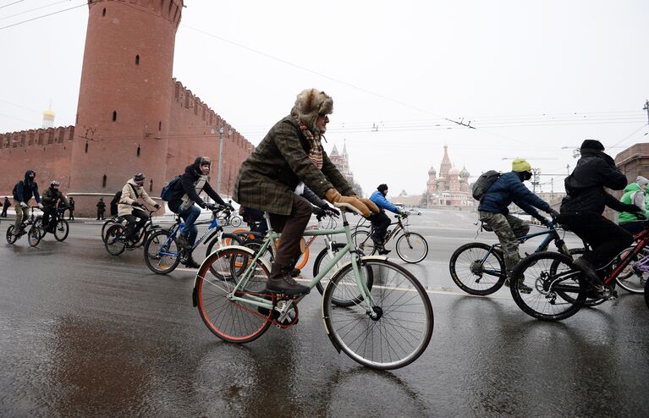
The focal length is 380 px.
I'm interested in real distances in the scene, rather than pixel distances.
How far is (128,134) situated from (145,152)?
1793 millimetres

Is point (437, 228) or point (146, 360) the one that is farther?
point (437, 228)

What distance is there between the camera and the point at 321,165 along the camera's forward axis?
308 centimetres

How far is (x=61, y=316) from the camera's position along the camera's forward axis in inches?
143

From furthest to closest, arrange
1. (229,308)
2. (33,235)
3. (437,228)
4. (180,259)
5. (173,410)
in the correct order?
(437,228)
(33,235)
(180,259)
(229,308)
(173,410)

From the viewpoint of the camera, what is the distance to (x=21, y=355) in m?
2.66

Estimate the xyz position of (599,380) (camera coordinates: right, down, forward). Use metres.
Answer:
(1.78, 1.11, 2.45)

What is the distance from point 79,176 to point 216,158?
21792 mm

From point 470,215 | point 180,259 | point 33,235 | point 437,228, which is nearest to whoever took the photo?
point 180,259

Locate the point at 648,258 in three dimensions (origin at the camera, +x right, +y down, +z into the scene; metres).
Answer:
(3.99, 0.61, 4.66)

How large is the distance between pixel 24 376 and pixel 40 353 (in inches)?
16.6

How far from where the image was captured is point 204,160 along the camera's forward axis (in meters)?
6.12

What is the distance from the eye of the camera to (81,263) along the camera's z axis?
670 cm

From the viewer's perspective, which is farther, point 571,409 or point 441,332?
point 441,332

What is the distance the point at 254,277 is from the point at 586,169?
3.47 meters

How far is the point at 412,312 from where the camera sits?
104 inches

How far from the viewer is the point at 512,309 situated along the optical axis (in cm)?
426

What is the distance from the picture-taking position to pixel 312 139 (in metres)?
2.84

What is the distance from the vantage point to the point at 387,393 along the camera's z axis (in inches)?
88.0

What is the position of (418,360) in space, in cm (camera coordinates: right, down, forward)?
(68, 110, 275)

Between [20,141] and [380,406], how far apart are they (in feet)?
185

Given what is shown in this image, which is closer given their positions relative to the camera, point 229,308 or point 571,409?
point 571,409

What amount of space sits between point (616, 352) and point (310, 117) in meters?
2.97
